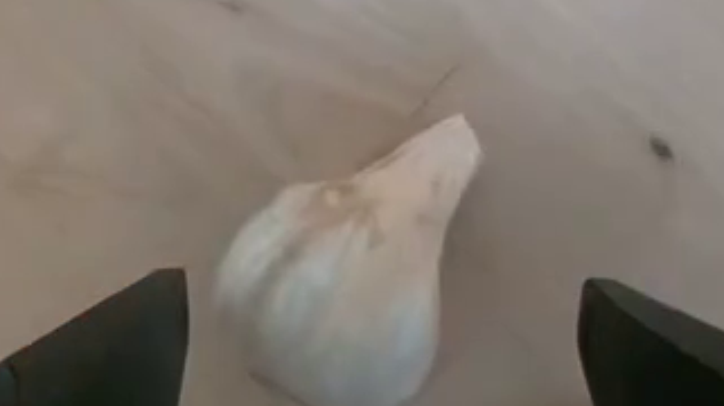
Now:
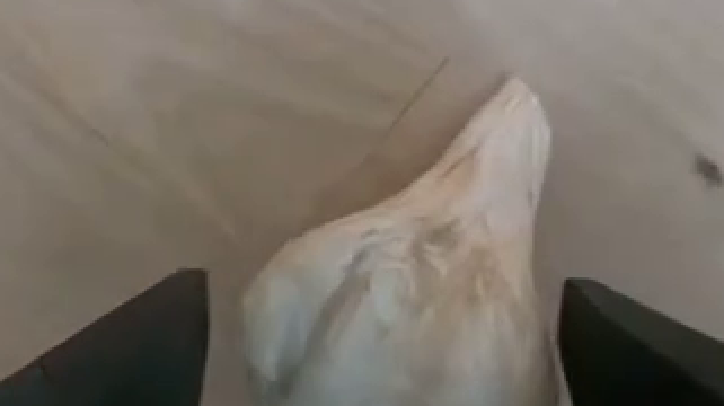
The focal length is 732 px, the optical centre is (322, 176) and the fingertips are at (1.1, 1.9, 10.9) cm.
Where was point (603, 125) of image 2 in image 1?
[576, 112]
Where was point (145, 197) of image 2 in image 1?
[235, 155]
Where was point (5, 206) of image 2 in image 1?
[137, 158]
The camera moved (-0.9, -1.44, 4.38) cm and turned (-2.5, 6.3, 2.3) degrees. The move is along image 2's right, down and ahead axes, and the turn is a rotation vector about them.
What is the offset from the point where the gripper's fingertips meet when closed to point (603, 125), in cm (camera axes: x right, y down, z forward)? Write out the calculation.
Same point in image 1: (576, 112)
Lens distortion: small
Corrected for the turn = (576, 112) rotated by (2.5, -6.3, -2.3) degrees = (487, 74)
Shift in x = 487 - 603 = -116 px
Pixels from centre = 487 - 322 = 165 px
Depth = (focal length * move right - pixels from centre * move ahead) / shift = (732 * (-0.9) - 165 * 4.38) / (-116) = (-658.8 - 722.7) / (-116) = -1381.5 / (-116) = 11.9 cm
Right of the camera = (x - centre x) * depth / focal length = (603 - 322) * 11.9 / 732 = 4.6 cm
Down from the camera = (y - centre y) * depth / focal length = (125 - 176) * 11.9 / 732 = -0.8 cm
From the fingertips = (right, down, depth) - fingertips = (4.6, -0.8, 11.9) - (1.1, 1.9, 10.9) = (3.5, -2.7, 1.0) cm
Would the fingertips close on that exact spot? no
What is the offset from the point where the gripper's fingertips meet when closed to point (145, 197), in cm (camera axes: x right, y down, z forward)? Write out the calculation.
Same point in image 1: (235, 155)
Lens distortion: small
Corrected for the turn = (235, 155) rotated by (2.5, -6.3, -2.3) degrees = (150, 127)
Shift in y = 127 - 197 = -70 px
Pixels from centre = 127 - 176 = -49 px
Depth = (focal length * move down - pixels from centre * move ahead) / shift = (732 * (-1.44) - (-49) * 4.38) / (-70) = (-1054.08 - (-214.62)) / (-70) = -839.46 / (-70) = 12.0 cm
Right of the camera = (x - centre x) * depth / focal length = (145 - 322) * 12.0 / 732 = -2.9 cm
Down from the camera = (y - centre y) * depth / focal length = (197 - 176) * 12.0 / 732 = 0.3 cm
From the fingertips = (right, down, depth) - fingertips = (-2.9, 0.3, 12.0) - (1.1, 1.9, 10.9) = (-4.0, -1.6, 1.1) cm
Would the fingertips close on that exact spot? maybe
